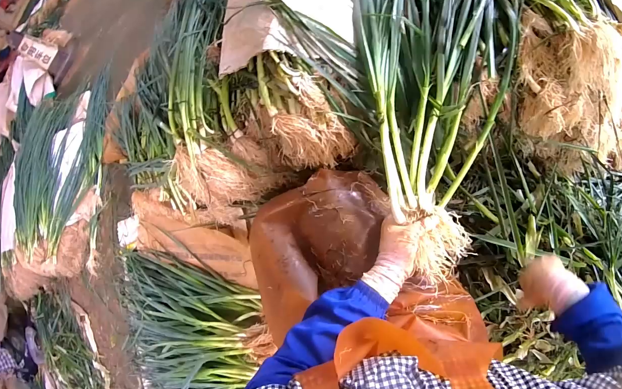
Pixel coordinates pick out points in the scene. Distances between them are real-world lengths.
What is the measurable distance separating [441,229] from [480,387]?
0.870 ft

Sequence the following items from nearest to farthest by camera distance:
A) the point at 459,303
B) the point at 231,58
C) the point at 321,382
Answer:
the point at 321,382 → the point at 459,303 → the point at 231,58

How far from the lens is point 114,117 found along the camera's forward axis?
1.342 m

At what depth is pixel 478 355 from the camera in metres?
0.278

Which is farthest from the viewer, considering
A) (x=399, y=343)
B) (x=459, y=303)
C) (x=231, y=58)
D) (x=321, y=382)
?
(x=231, y=58)

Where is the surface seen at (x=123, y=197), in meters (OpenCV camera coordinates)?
(-0.921, -0.004, 1.299)

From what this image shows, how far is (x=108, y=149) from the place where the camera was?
131.5cm

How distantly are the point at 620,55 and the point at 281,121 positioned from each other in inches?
25.52

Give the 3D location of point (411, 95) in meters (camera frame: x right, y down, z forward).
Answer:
(0.173, -0.180, 0.514)

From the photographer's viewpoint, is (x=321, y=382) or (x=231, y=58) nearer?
(x=321, y=382)

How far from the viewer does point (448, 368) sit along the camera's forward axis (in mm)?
269

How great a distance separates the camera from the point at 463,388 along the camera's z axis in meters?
0.228

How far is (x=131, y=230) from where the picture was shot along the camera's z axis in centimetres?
119.3

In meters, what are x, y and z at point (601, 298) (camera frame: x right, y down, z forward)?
(0.388, 0.138, 0.262)

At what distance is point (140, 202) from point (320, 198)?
30.11 inches

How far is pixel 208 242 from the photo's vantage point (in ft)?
3.222

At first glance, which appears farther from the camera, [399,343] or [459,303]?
[459,303]

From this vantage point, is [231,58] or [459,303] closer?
[459,303]

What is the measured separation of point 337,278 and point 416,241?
17.4 cm

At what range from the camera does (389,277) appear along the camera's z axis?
16.85 inches

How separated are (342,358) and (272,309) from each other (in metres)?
0.304

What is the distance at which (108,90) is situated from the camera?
1.442m

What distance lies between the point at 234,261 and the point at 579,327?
906mm
